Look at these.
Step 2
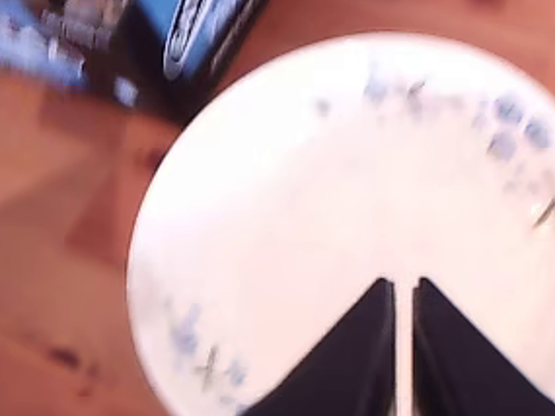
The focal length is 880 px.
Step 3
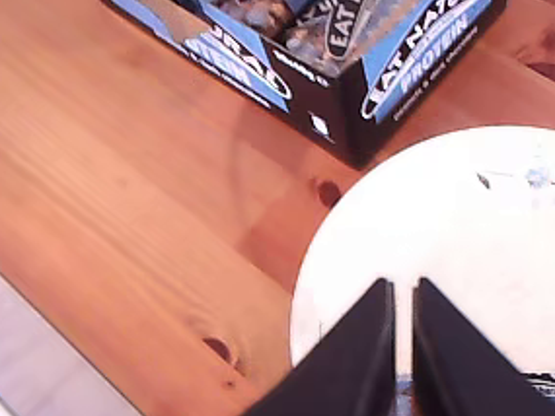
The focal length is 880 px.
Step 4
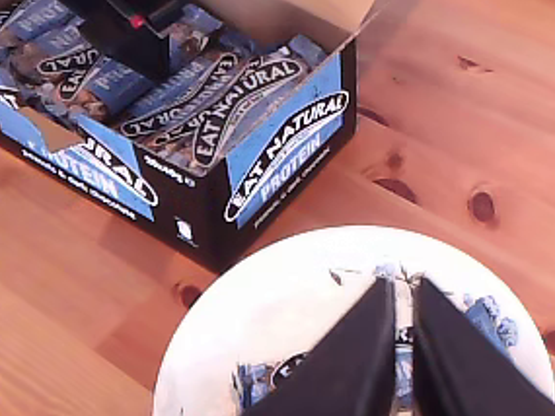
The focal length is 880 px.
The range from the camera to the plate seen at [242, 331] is nineteen inches.
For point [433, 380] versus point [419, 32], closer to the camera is point [433, 380].
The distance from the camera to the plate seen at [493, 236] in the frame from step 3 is seventeen inches.
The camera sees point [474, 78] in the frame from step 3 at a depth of nineteen inches.
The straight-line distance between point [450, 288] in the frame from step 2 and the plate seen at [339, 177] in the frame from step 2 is three inches.
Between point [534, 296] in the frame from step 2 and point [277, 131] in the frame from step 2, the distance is five inches.
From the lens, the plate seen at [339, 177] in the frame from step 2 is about sixteen inches away.
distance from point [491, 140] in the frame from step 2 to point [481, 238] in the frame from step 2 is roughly two inches
